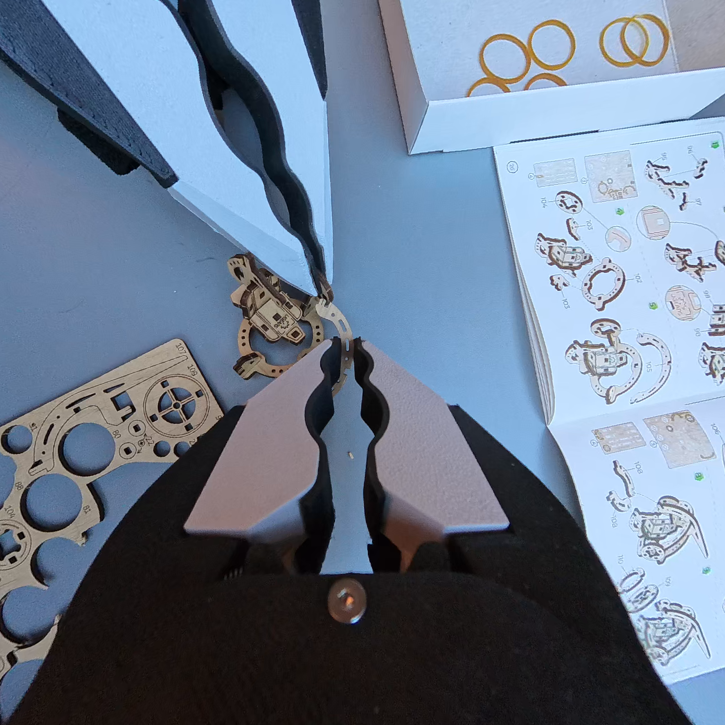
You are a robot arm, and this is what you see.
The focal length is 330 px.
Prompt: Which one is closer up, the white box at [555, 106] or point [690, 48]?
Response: The white box at [555, 106]

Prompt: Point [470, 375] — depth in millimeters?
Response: 177 mm

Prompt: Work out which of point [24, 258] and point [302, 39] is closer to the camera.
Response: Point [302, 39]

